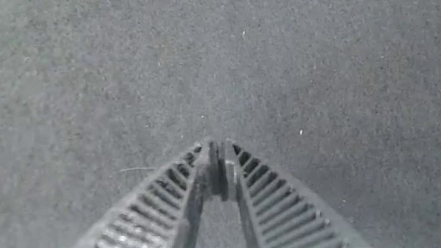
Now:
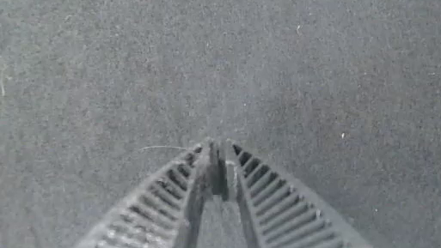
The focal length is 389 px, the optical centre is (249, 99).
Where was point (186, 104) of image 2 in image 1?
[146, 125]
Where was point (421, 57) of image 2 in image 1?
[368, 43]
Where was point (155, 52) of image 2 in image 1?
[110, 80]
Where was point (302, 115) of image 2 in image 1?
[259, 118]
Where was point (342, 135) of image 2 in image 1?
[301, 131]
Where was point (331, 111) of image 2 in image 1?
[286, 110]
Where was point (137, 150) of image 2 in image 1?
[106, 177]
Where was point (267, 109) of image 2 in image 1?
[225, 117]
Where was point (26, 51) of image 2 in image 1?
out of view
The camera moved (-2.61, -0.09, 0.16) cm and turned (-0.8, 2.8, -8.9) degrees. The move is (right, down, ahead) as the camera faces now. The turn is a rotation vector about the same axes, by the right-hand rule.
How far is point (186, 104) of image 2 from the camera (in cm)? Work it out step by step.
In image 1: (146, 125)
Lens distortion: small
Corrected for the turn = (146, 125) rotated by (0.8, -2.8, 8.9) degrees = (123, 102)
Parallax in x = 123 - 186 = -63 px
Pixels from centre = 123 - 249 = -126 px
Depth = (focal length * move right - pixels from centre * move ahead) / parallax = (389 * (-2.61) - (-126) * 0.16) / (-63) = (-1015.29 - (-20.16)) / (-63) = -995.13 / (-63) = 15.8 cm
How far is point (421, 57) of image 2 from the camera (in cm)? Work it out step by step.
In image 1: (368, 43)
Lens distortion: small
Corrected for the turn = (368, 43) rotated by (0.8, -2.8, 8.9) degrees = (355, 56)
Parallax in x = 355 - 421 = -66 px
Pixels from centre = 355 - 249 = 106 px
Depth = (focal length * move right - pixels from centre * move ahead) / parallax = (389 * (-2.61) - 106 * 0.16) / (-66) = (-1015.29 - 16.96) / (-66) = -1032.25 / (-66) = 15.6 cm
